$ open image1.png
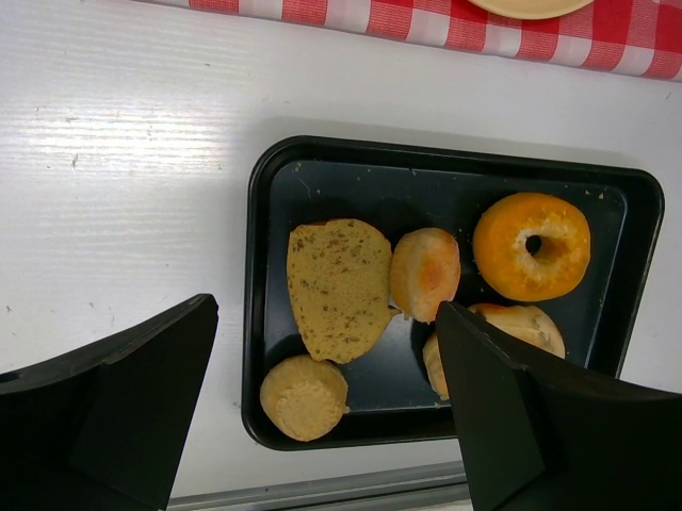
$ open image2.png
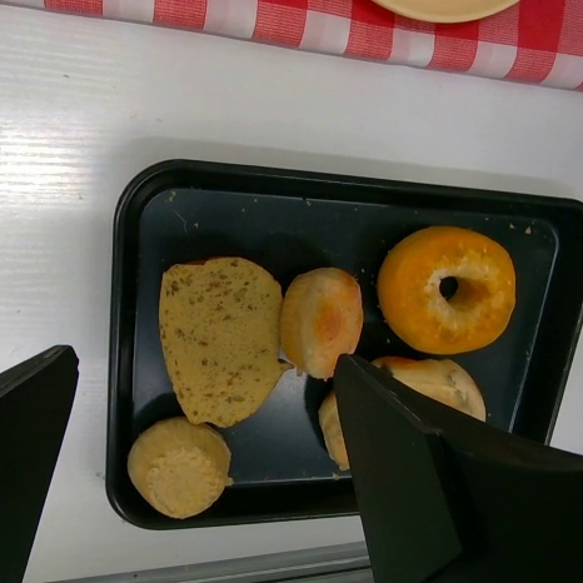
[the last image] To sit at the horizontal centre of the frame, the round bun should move left.
